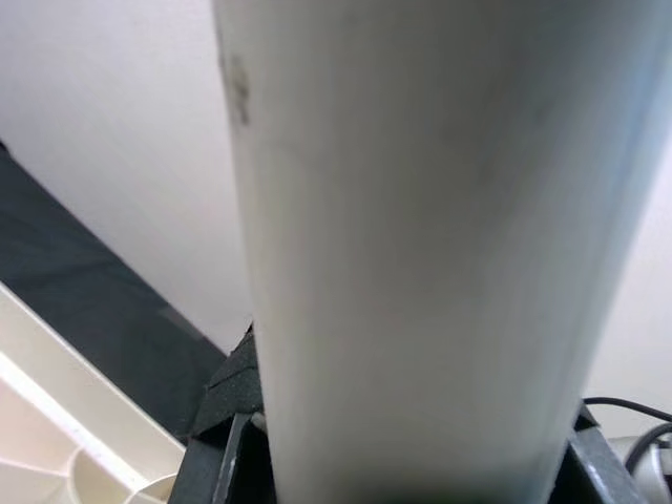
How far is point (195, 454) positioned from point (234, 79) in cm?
5.4

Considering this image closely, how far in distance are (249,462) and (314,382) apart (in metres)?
0.020

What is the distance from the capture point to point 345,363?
0.168ft

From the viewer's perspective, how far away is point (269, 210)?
5.2 cm

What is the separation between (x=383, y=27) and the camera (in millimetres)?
41

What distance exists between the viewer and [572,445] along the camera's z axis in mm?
65

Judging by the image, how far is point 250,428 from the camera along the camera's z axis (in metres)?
0.065

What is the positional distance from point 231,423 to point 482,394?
1.48 inches

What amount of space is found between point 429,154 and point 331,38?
1.6cm

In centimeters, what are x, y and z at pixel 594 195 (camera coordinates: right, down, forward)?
(2.9, -0.6, 4.7)

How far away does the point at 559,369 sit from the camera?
0.061 m

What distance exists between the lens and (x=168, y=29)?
19.40 inches

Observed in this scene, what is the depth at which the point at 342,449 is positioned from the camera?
58mm

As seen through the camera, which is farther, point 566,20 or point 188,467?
point 188,467

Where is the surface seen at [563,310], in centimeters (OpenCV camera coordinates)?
(3.3, 0.8, 6.1)

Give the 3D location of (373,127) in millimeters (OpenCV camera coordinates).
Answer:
(4, -13, 45)

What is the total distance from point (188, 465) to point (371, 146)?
0.177ft

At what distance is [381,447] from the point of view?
0.056 metres

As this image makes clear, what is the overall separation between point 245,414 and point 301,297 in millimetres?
26
